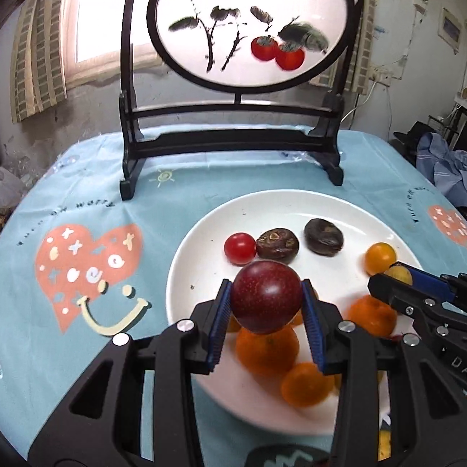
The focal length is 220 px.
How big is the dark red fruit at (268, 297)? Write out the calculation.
Actual size: about 3.5 cm
Endpoints: (230, 297), (302, 297)
Size in pixels = 302 - 230 = 72 px
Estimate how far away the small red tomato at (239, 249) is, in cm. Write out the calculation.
Actual size: about 3.0 cm
Endpoints: (223, 249), (255, 249)
Size in pixels = 255 - 223 = 32 px
Depth = focal length * actual size / size in pixels = 220 * 3.0 / 32 = 20.6 cm
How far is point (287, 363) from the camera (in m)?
0.128
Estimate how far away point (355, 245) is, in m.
0.254
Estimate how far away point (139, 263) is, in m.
0.200
